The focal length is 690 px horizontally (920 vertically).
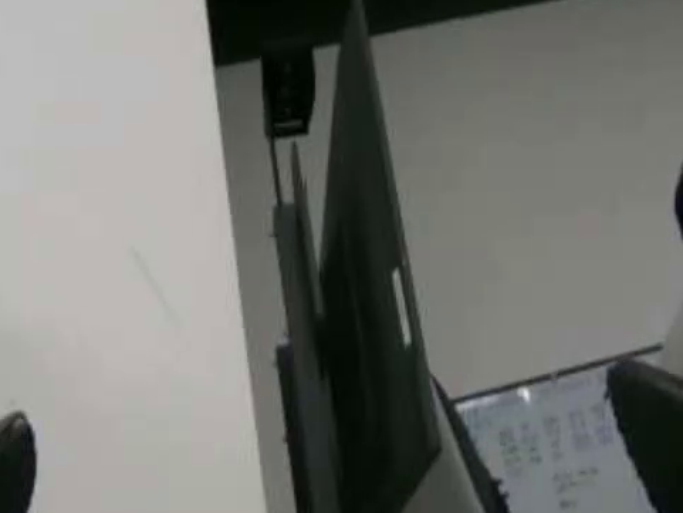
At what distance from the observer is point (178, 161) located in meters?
0.998

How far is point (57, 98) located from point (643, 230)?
9.367 ft

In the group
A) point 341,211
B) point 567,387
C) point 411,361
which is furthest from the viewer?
point 567,387

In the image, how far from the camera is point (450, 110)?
335.2cm

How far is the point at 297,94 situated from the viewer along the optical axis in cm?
163.3

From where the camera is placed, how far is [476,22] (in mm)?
3485

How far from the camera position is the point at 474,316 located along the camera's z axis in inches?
121.93

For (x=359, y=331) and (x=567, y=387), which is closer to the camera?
(x=359, y=331)

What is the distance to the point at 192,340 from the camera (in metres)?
0.935

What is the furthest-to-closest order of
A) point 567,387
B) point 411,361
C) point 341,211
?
1. point 567,387
2. point 341,211
3. point 411,361

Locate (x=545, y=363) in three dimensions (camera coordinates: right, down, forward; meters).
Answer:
(0.871, 0.353, 3.070)

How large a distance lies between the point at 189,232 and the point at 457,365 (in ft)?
7.266

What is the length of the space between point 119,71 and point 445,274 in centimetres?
226.3

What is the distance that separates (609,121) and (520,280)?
29.15 inches

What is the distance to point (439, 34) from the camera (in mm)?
3454

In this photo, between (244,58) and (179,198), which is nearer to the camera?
(179,198)

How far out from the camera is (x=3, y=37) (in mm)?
1027

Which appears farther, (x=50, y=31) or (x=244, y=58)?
(x=244, y=58)

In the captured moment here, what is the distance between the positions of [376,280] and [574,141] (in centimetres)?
261.2

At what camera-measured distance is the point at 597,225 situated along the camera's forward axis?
10.657 ft

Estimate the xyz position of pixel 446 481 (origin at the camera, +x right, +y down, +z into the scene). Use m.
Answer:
(0.271, 0.441, 1.805)

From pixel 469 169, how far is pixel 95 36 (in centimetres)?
242.7

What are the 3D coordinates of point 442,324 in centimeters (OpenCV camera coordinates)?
(43.1, 23.0, 307.1)
